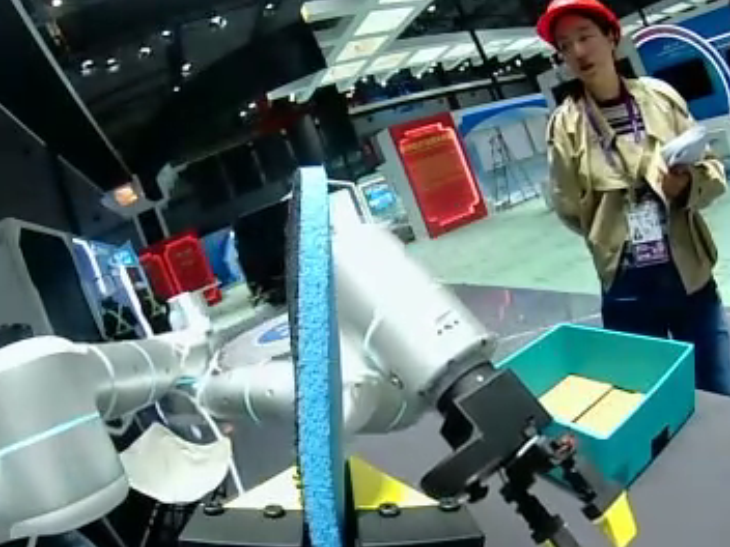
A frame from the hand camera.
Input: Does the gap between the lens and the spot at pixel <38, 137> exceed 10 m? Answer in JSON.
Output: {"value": false}
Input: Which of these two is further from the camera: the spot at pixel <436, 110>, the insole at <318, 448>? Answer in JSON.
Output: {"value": "spot at pixel <436, 110>"}
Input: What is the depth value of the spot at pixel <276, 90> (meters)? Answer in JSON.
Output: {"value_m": 7.84}
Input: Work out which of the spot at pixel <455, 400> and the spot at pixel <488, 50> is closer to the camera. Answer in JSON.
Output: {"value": "spot at pixel <455, 400>"}
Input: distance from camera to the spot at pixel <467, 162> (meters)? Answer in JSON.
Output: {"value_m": 8.19}
